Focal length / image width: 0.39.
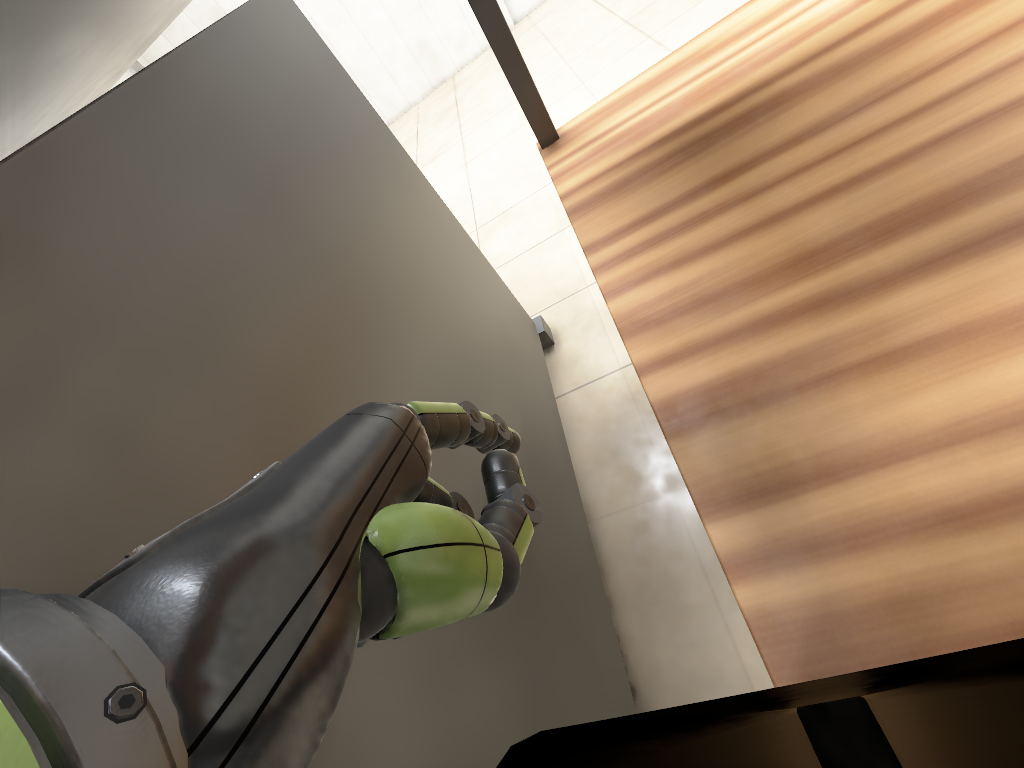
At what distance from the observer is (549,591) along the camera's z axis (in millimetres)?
505

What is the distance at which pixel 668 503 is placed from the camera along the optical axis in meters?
0.754

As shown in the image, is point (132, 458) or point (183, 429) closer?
point (132, 458)

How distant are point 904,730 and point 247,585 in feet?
0.624

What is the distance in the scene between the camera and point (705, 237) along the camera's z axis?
0.395 m

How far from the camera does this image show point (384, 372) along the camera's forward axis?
397mm

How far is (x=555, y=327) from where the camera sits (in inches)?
44.56

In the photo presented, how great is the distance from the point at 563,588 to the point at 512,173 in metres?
1.615

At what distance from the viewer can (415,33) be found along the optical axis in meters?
2.755

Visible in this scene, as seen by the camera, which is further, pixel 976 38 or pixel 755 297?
pixel 976 38

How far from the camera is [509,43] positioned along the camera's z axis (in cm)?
54.9

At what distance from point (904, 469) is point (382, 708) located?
320mm

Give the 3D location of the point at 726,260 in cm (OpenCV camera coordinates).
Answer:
(18.3, -10.6, 36.9)

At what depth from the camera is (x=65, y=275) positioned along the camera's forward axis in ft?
0.654

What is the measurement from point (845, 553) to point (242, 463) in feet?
1.074

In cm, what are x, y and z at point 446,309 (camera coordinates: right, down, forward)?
(-9.1, -10.3, 59.9)

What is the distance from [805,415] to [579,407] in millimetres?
686

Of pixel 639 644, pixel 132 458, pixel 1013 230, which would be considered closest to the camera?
pixel 132 458

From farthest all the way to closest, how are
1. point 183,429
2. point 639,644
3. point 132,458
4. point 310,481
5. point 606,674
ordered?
point 639,644 > point 606,674 > point 183,429 > point 132,458 > point 310,481

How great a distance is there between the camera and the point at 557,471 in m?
0.729

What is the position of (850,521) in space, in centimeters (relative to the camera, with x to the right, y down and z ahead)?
(18.4, 7.5, 23.5)

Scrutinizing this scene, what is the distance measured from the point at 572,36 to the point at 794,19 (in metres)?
2.161

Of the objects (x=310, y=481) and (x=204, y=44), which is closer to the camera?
(x=310, y=481)
